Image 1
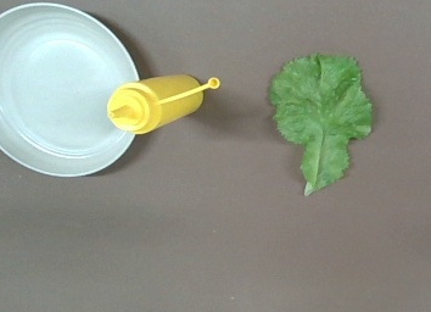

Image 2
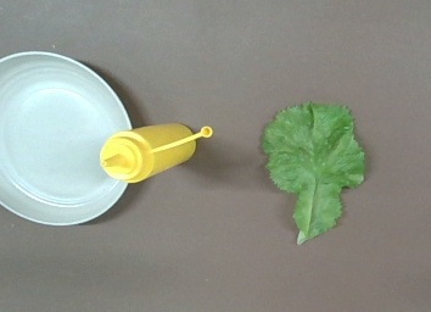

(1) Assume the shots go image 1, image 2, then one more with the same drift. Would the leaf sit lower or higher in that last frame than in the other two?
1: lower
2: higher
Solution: 1
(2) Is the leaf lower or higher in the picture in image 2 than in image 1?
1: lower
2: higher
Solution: 1
